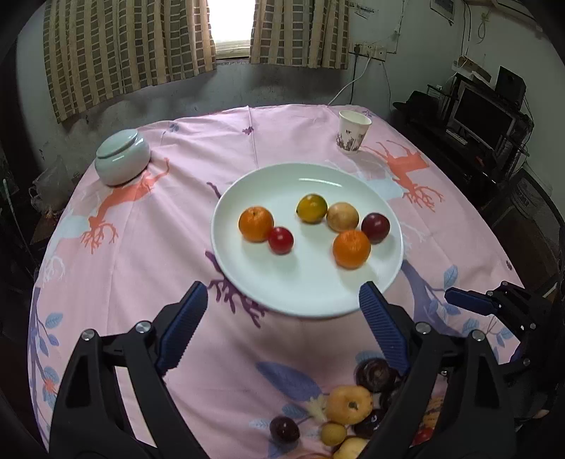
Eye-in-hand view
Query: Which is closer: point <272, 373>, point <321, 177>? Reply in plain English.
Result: That would be point <272, 373>.
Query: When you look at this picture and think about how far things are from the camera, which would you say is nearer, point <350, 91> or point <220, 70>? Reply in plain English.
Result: Point <220, 70> is closer to the camera.
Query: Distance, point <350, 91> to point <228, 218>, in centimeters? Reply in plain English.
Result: roughly 112.0 cm
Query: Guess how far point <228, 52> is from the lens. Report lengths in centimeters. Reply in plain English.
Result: Estimated at 75.2 cm.
